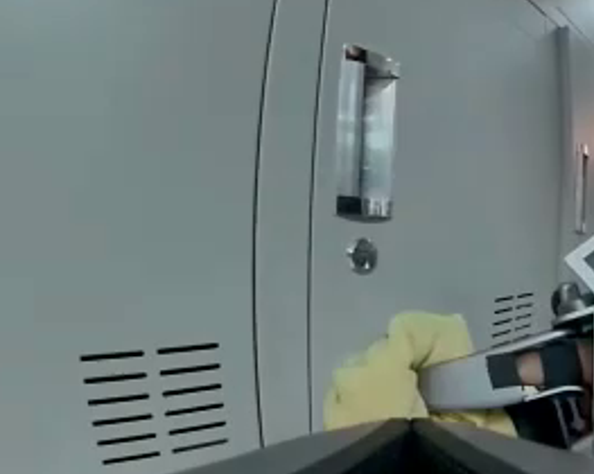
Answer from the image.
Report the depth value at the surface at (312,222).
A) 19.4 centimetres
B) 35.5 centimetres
A) 19.4 centimetres

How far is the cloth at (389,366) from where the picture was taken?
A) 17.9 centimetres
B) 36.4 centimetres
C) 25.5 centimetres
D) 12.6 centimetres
A) 17.9 centimetres

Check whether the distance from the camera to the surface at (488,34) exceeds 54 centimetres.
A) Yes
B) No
B) No

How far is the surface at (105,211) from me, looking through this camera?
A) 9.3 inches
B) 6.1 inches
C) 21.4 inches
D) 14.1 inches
B) 6.1 inches

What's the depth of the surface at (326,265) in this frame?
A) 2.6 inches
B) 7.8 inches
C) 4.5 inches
B) 7.8 inches

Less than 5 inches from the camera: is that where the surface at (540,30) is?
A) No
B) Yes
A) No

